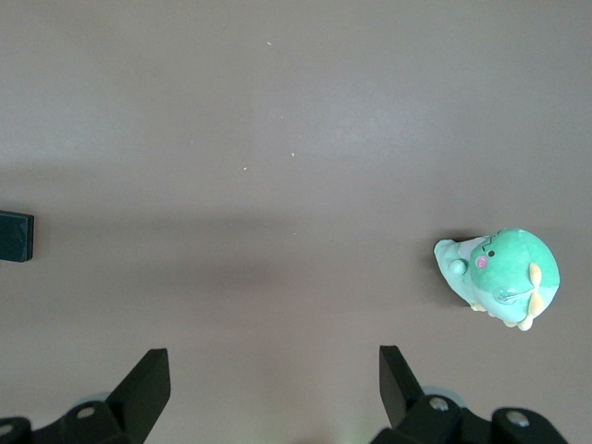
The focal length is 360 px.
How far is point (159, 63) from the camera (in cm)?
57.8
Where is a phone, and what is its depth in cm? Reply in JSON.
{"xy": [16, 237], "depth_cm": 61.0}
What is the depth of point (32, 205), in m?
0.619
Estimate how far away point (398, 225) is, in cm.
61.0
